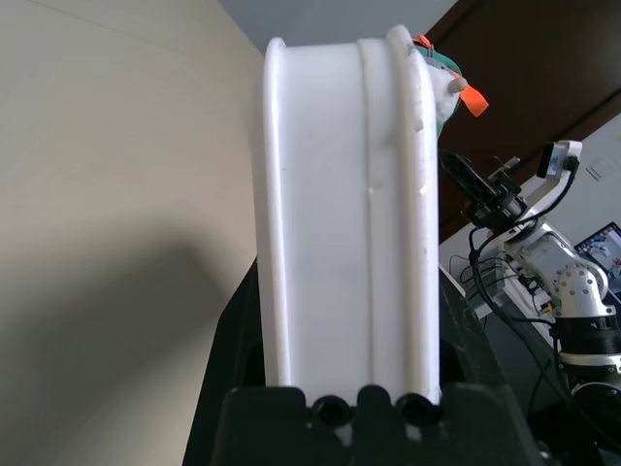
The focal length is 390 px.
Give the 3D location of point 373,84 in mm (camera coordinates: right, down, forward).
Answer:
(10, -26, 66)

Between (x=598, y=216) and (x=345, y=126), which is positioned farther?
(x=598, y=216)

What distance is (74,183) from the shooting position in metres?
0.256

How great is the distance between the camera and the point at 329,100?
0.218ft

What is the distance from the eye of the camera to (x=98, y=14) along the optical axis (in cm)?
41.3

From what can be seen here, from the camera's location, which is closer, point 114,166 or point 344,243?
point 344,243

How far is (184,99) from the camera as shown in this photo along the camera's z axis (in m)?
0.446

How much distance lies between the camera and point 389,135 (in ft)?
0.209

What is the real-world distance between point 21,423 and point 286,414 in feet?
0.551

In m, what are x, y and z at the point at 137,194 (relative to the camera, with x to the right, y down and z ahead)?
(-0.137, -0.032, 0.295)

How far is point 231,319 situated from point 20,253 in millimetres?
185

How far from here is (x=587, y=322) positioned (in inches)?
19.50

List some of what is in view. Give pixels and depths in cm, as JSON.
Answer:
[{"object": "pencil case", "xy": [349, 194], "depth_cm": 6.4}]

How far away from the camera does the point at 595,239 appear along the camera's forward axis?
2269 mm

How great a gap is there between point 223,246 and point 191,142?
0.134 metres

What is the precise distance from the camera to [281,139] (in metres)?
0.066

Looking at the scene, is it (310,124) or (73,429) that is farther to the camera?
(73,429)

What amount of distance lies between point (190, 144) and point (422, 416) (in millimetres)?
384
